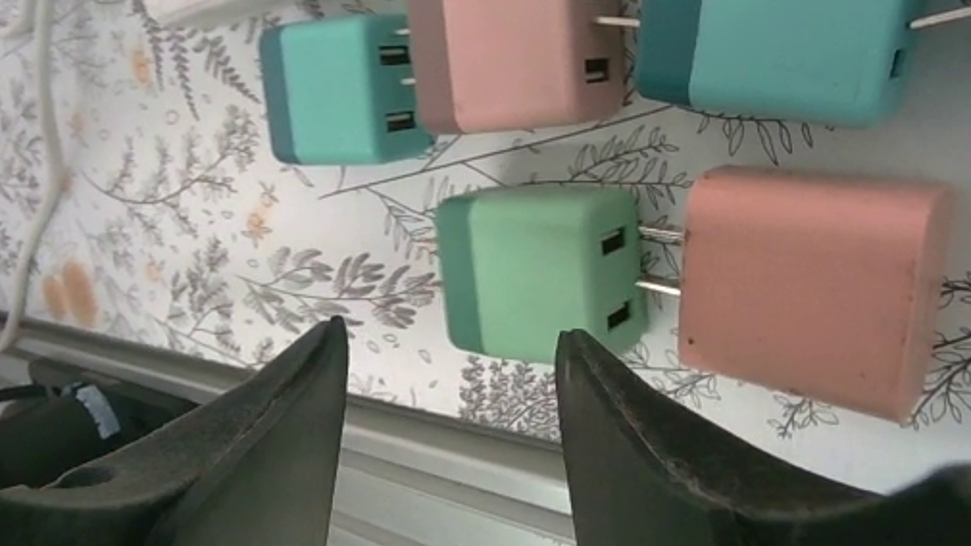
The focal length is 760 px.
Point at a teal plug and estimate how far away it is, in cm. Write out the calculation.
Pixel: (337, 74)
Edges: (336, 17), (354, 164)
Size in pixels = sqrt((354 - 336)**2 + (164 - 17)**2) = 148 px
True size ~ 4.0 cm
Depth = focal length * true size / size in pixels = 760 * 4.0 / 148 = 20.5 cm
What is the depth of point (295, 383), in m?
0.11
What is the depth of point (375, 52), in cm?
20.1
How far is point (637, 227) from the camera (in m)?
0.18
